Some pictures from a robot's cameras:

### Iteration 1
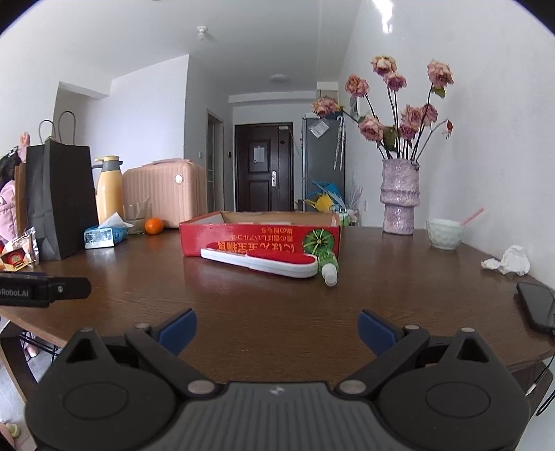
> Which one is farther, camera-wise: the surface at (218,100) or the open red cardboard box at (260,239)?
The surface at (218,100)
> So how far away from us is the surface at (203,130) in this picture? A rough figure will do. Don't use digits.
Three thousand three hundred fifty-two millimetres
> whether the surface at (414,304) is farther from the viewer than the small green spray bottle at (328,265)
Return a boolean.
False
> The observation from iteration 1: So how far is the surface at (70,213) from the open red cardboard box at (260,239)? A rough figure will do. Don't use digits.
Five hundred fifty-nine millimetres

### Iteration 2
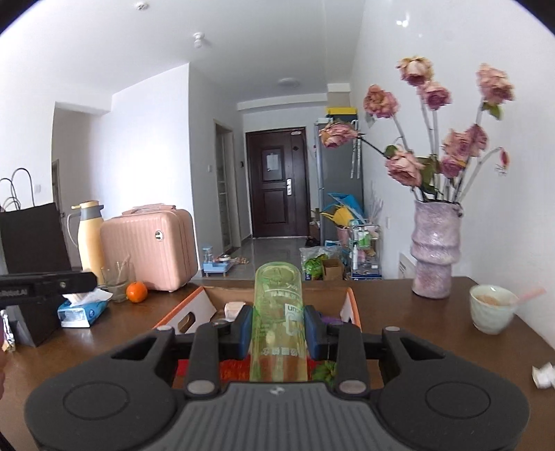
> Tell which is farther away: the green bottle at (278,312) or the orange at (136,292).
The orange
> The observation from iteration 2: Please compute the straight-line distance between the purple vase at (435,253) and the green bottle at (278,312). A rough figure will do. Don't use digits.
Five hundred forty-five millimetres
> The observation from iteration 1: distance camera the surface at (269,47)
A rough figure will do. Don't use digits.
Two thousand four hundred seventy-seven millimetres

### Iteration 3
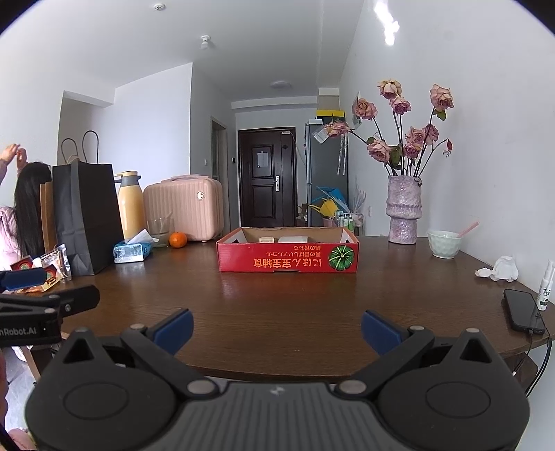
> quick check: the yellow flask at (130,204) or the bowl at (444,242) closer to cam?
The bowl
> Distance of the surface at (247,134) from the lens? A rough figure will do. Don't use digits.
Four thousand eight hundred seventy-five millimetres
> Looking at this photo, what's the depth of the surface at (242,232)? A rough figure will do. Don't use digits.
Seven hundred ninety-eight millimetres
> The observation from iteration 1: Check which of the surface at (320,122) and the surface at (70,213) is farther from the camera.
The surface at (320,122)
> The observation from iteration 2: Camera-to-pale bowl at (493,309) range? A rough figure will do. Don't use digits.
Three hundred forty-nine millimetres
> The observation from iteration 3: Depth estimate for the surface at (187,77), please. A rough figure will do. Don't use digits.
Two thousand six hundred fifty-one millimetres
